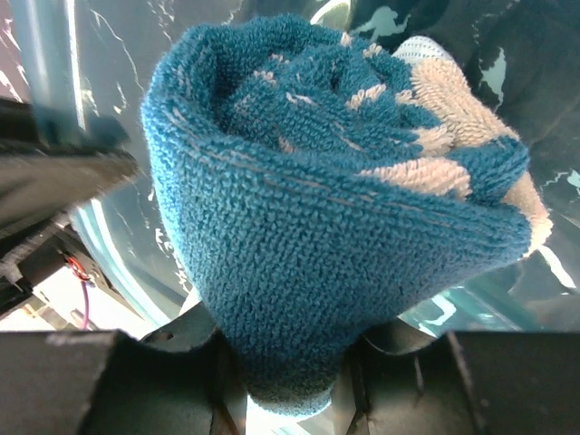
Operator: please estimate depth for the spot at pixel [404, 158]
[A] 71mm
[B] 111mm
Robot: A
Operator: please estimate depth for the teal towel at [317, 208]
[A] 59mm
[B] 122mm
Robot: A
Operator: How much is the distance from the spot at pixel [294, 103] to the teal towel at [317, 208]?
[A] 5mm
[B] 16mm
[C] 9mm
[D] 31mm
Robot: D
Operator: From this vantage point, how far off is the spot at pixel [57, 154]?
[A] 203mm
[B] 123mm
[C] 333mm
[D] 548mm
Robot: B
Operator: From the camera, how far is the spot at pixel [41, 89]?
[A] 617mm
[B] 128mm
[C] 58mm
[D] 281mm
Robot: D
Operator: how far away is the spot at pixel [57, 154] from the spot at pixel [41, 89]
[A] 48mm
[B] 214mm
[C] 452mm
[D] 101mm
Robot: B
